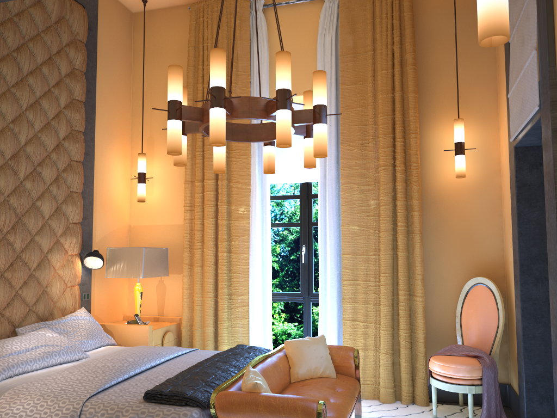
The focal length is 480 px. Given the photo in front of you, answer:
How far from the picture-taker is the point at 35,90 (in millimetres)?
4074

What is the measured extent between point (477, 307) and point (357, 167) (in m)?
1.66

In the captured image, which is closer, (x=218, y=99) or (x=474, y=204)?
(x=218, y=99)

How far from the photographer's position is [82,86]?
4.61 meters

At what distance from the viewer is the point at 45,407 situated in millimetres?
2734

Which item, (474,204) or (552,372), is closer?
(552,372)

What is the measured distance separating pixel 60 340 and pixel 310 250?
254 centimetres

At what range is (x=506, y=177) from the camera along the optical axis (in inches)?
165

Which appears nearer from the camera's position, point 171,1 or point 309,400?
point 309,400

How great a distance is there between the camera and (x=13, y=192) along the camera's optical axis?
3.83 metres

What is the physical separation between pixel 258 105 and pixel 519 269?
7.58 ft

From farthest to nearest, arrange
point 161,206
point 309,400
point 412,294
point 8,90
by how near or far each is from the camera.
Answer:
point 161,206, point 412,294, point 8,90, point 309,400

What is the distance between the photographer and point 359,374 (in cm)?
383

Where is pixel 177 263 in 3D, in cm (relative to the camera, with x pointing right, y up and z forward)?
(-111, -48, 528)

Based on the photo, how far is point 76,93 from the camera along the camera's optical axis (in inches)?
179

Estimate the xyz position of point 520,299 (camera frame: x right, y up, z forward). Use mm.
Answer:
(1797, -598, 3585)

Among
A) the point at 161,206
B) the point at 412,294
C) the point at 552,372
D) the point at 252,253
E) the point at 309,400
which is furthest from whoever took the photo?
the point at 161,206

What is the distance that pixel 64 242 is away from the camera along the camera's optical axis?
436cm

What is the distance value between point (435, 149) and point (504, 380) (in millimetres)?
2190

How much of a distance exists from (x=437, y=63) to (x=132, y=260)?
3.50 metres

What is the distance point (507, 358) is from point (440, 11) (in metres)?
3.32

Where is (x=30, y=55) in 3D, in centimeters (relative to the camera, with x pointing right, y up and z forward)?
(-206, 136, 400)

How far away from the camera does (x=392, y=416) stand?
4002mm
